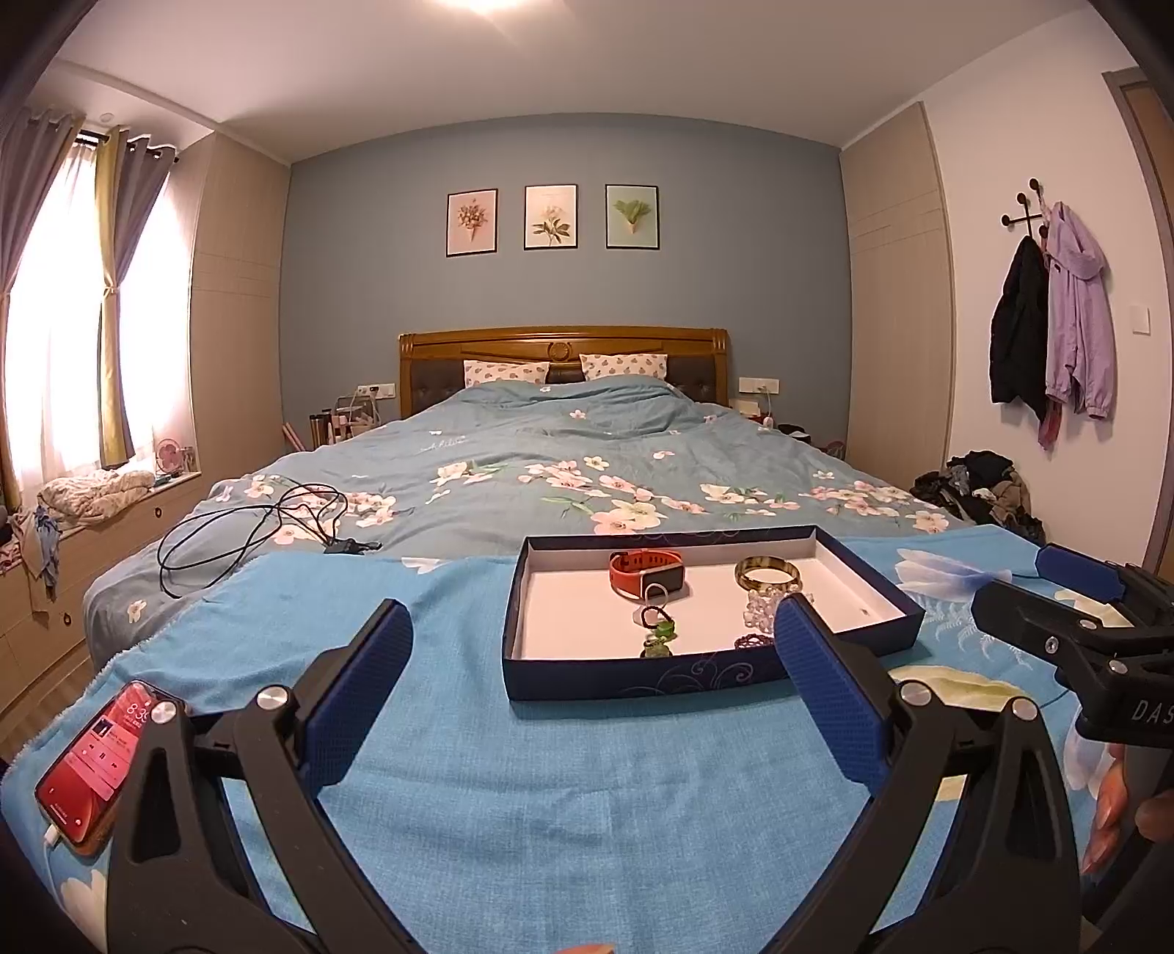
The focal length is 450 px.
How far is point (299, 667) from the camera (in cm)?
23.7
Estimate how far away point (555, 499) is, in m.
0.725
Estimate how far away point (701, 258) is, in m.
2.286
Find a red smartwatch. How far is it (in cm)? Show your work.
Location: (642, 577)
Edges: (609, 574), (684, 574)
Size in pixels = 684 - 609 = 75 px
Real size: about 6.3 cm
Depth = focal length * real size / size in pixels = 450 * 6.3 / 75 = 37.8 cm
